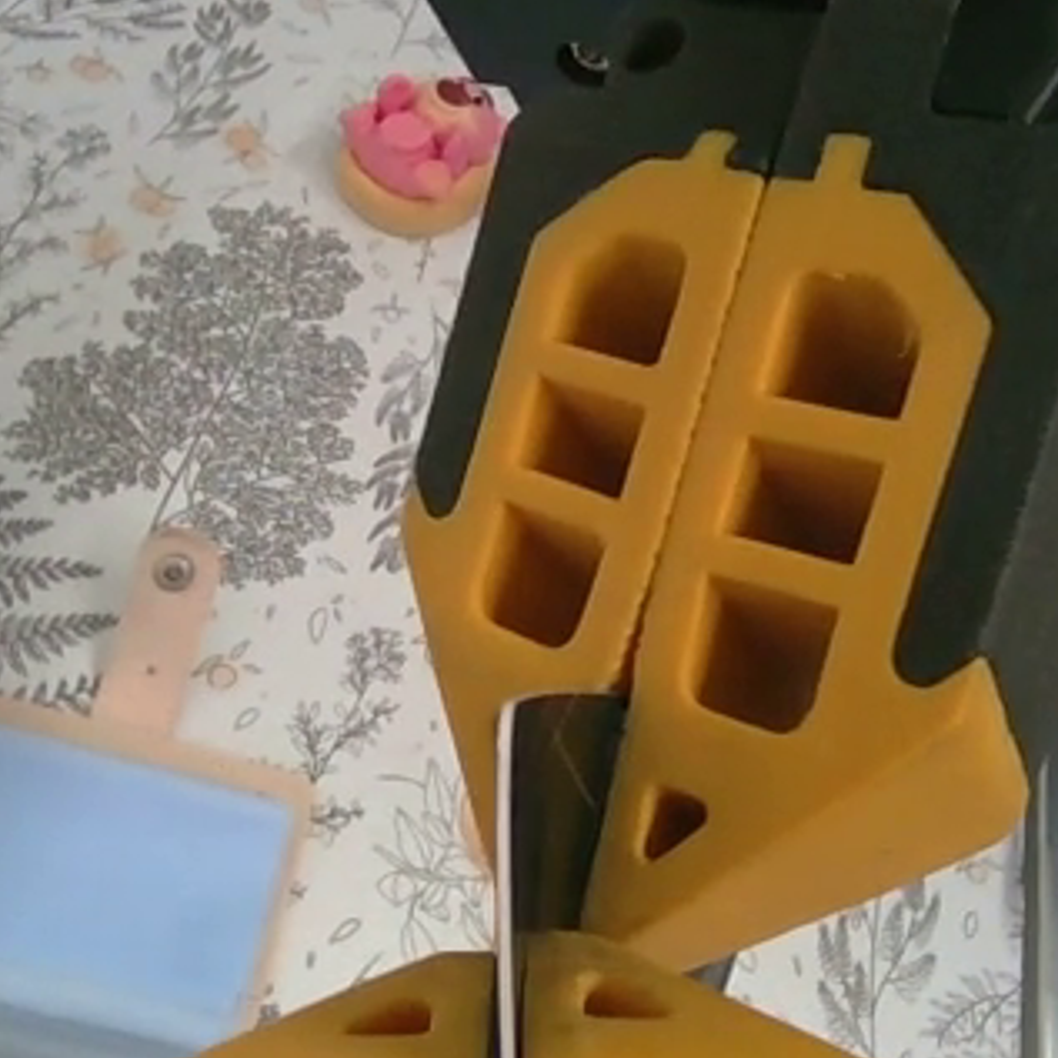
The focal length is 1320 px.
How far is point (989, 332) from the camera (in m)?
0.091
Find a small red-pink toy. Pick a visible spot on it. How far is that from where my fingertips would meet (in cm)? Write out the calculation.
Where the fingertips would meet: at (506, 1014), depth ≈ 9.3 cm
Small red-pink toy: at (415, 158), depth ≈ 45.4 cm
Ahead = object depth - fingertip depth = 45.4 - 9.3 = 36.1 cm
Right of the fingertips ≈ -2.4 cm
Down from the fingertips ≈ -16.1 cm
Straight-line distance = √(ahead² + right² + down²) = √(36.1² + (-2.4)² + (-16.1)²) = 39.6 cm
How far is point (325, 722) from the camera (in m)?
0.362
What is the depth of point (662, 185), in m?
0.107
